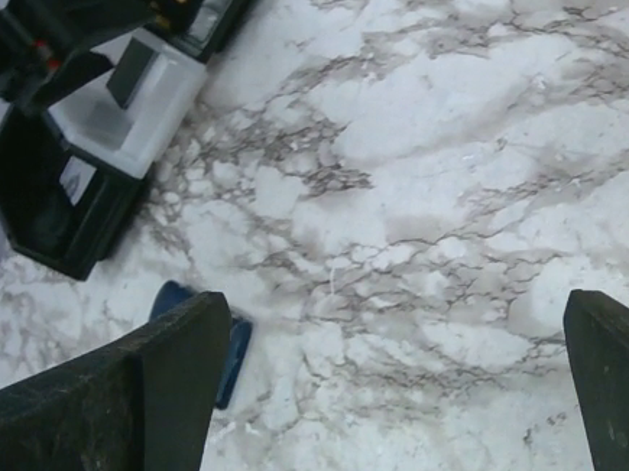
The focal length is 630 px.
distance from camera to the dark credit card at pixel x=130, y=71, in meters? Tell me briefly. Looking through the camera, the dark credit card at pixel x=130, y=71 is about 0.694 meters away.
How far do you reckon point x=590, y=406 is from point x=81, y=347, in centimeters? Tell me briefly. The estimated distance from point x=81, y=347 to point x=590, y=406 is 63.0 centimeters.
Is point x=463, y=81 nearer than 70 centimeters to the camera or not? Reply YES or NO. YES
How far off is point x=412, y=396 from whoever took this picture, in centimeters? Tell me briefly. Point x=412, y=396 sits 40.2 centimeters from the camera.
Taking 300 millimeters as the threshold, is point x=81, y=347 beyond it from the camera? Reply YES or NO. YES
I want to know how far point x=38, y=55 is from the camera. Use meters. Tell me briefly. The depth of point x=38, y=55 is 0.446 meters.
